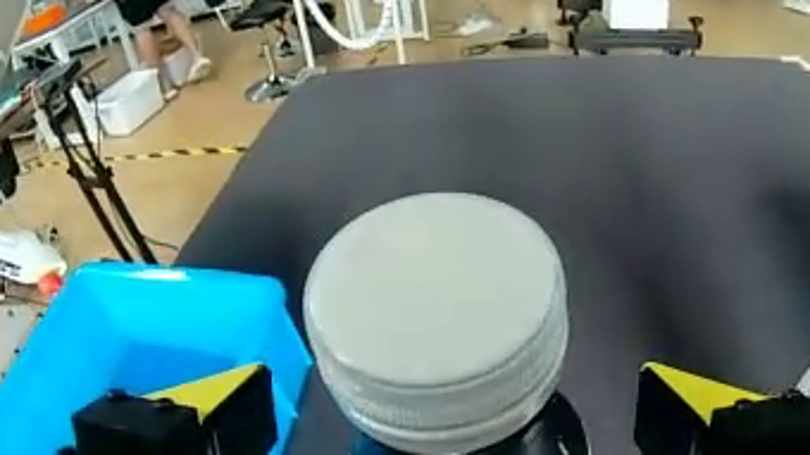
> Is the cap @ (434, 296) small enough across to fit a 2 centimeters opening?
no
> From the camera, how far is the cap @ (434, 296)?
7.1 centimeters
